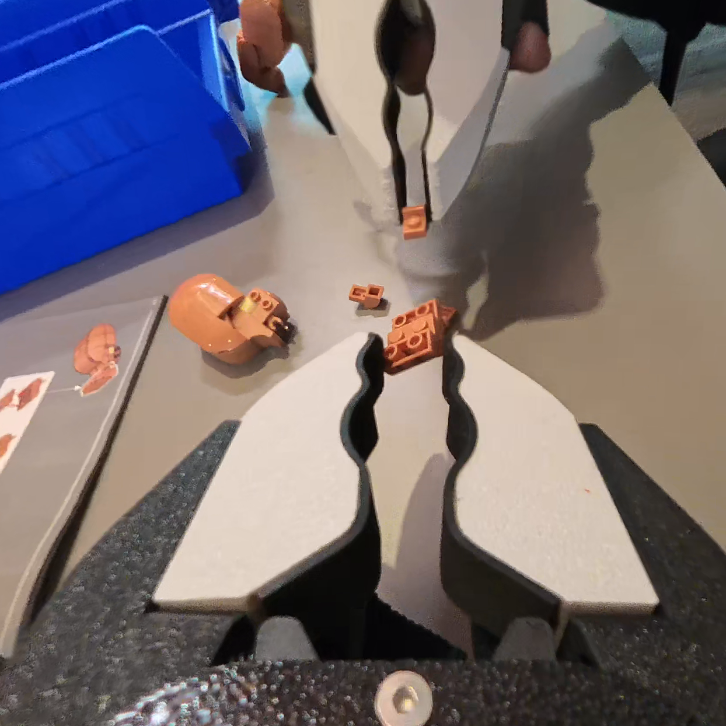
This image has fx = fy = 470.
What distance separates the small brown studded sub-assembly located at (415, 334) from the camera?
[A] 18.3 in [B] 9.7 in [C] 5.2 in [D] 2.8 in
[C] 5.2 in
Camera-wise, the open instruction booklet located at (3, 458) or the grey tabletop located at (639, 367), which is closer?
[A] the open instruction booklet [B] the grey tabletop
[B] the grey tabletop
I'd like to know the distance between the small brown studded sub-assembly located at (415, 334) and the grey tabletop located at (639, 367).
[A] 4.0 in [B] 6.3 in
[A] 4.0 in
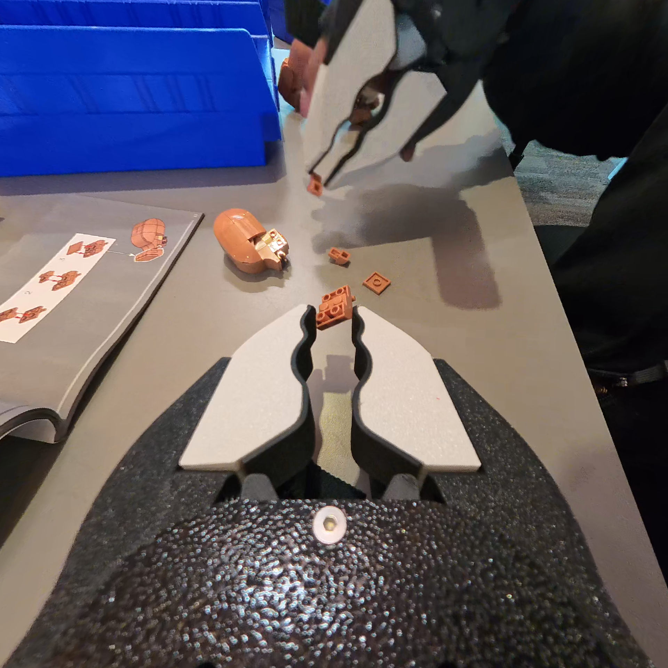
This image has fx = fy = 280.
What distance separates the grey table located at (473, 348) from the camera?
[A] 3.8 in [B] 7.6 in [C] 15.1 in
[B] 7.6 in
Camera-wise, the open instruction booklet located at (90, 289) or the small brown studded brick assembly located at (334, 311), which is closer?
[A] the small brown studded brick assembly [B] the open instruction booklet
[A] the small brown studded brick assembly
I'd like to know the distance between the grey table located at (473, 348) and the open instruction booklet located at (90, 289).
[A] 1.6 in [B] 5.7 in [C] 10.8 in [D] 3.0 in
[C] 10.8 in
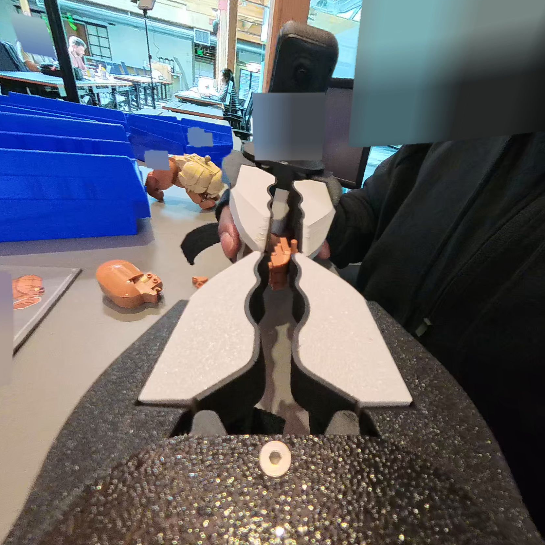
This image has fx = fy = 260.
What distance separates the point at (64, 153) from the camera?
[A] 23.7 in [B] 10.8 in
[B] 10.8 in
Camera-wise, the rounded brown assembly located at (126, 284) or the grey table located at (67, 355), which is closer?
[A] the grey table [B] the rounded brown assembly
[A] the grey table
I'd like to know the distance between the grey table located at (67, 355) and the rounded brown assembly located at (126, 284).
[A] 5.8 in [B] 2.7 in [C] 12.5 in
[B] 2.7 in
